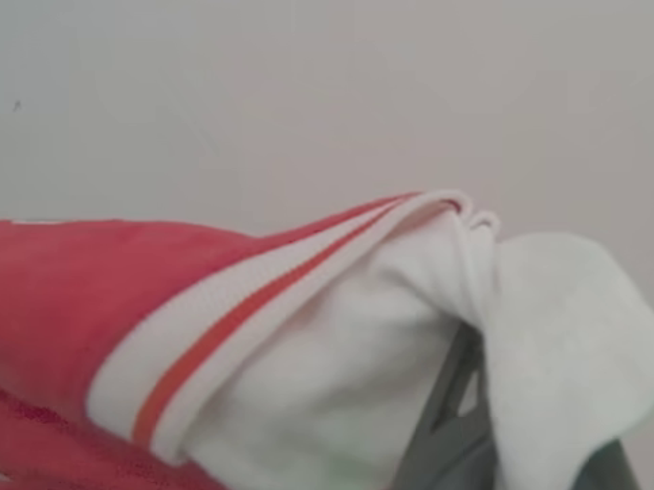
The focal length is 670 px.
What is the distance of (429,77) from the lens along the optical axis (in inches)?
13.99

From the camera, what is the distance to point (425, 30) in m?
0.352

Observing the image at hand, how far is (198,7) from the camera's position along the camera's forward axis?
0.403m

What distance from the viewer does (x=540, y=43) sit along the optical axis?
12.89 inches

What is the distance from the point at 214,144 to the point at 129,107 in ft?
0.193

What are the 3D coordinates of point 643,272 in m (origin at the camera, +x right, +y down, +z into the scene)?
(0.162, 0.016, 0.325)

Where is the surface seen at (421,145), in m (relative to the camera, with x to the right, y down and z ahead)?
(0.051, -0.054, 0.364)

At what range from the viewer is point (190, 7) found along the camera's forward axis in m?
0.405

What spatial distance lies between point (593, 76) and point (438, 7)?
9.0 cm

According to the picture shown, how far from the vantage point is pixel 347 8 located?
367 mm

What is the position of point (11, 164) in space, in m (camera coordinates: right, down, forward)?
(-0.193, -0.052, 0.480)

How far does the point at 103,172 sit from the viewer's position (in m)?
0.453

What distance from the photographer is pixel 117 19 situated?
1.396 feet

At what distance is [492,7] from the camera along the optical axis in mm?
335
